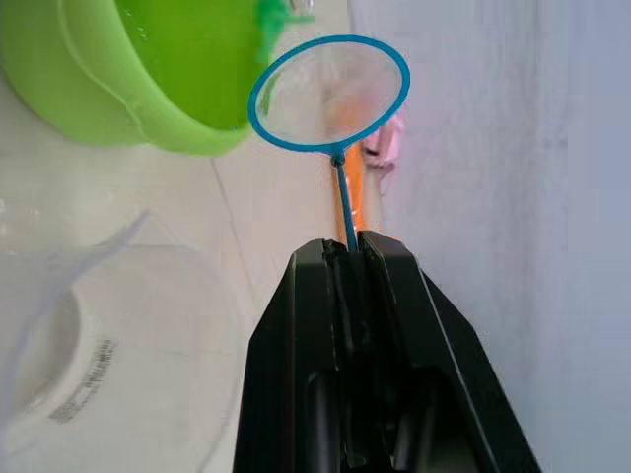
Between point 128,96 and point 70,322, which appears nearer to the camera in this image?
point 128,96

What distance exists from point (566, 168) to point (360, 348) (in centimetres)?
66.8

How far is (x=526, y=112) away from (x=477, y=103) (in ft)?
0.242

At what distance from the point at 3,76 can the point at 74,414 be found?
17.8cm

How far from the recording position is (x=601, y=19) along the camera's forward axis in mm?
507

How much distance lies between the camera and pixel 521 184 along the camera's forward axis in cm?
63.6

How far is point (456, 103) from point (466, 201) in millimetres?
170

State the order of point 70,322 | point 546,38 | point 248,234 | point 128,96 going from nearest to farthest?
1. point 128,96
2. point 70,322
3. point 248,234
4. point 546,38

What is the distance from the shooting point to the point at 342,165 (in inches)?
7.02

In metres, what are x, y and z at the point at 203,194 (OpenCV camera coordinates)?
(-0.091, -0.032, 0.312)

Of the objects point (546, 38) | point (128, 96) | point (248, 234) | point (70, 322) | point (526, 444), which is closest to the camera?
point (526, 444)

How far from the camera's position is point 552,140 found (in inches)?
23.17

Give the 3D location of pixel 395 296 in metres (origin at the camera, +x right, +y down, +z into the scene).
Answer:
(0.013, 0.010, 0.064)

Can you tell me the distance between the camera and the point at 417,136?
0.667 meters

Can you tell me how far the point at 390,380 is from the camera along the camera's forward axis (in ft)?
0.199

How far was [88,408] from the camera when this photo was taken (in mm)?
219

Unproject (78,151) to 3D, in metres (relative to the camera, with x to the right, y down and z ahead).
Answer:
(-0.134, -0.047, 0.215)

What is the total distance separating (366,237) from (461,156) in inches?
24.85

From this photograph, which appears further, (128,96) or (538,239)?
(538,239)

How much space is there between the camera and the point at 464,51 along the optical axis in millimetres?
586

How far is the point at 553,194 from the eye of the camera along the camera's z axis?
2.032 feet

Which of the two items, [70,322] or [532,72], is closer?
[70,322]

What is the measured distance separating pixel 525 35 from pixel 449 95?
128 mm
